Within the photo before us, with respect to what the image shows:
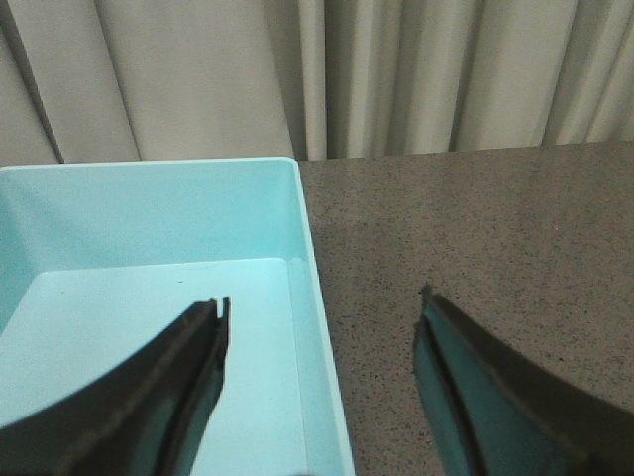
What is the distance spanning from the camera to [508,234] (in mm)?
496

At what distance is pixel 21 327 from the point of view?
37.5 cm

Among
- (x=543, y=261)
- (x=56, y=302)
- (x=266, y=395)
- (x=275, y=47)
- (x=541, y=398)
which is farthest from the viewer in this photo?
(x=275, y=47)

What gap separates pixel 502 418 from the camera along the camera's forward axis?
2.92 inches

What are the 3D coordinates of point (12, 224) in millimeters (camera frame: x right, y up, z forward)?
(-242, -5, 391)

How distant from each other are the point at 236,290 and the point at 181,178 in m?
0.103

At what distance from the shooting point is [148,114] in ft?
1.875

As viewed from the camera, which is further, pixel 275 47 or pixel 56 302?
pixel 275 47

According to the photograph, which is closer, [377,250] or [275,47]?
[377,250]

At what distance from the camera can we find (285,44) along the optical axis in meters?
0.560

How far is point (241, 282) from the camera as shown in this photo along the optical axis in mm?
421

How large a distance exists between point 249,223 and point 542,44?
0.409m

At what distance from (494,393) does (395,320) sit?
321 millimetres

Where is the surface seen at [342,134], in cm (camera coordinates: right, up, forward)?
(3.2, 10.9, 63.7)

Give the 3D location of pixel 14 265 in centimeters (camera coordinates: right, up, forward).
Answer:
(-24.1, -3.8, 39.2)

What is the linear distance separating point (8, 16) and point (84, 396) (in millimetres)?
554

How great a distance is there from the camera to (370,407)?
12.76 inches

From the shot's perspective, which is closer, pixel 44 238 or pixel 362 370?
pixel 362 370

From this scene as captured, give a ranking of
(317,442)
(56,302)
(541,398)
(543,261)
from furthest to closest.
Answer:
(543,261) → (56,302) → (317,442) → (541,398)

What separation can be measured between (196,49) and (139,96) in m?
0.089

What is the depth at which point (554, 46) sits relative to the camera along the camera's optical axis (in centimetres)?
57.9

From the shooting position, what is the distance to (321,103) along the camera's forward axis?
591 millimetres

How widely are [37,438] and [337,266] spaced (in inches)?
15.28
